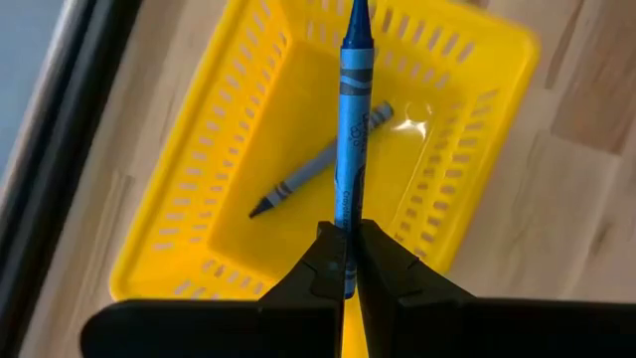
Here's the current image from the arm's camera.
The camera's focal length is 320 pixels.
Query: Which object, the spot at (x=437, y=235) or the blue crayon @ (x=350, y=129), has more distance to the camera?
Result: the spot at (x=437, y=235)
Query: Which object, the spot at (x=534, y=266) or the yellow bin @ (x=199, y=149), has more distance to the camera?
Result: the spot at (x=534, y=266)
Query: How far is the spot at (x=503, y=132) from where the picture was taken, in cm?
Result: 11.6 cm
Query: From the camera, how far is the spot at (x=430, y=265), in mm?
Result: 119 mm
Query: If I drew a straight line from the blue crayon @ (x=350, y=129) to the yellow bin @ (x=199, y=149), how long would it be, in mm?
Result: 76 mm
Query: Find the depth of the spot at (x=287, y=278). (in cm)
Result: 6.6 cm
